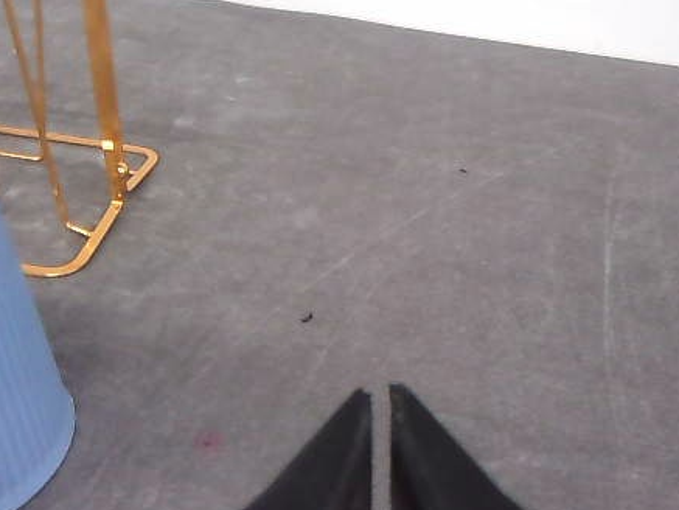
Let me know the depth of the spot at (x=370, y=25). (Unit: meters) 0.678 m.
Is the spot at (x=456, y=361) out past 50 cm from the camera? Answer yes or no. No.
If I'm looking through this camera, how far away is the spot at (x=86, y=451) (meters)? The camera is 0.249 m from the spot at (x=86, y=451).
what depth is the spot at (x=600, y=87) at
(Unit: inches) Depth: 23.4 in.
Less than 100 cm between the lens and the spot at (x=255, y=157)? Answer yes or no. Yes.
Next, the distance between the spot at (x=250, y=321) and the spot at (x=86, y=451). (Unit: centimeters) Somewhere around 8.7 cm.
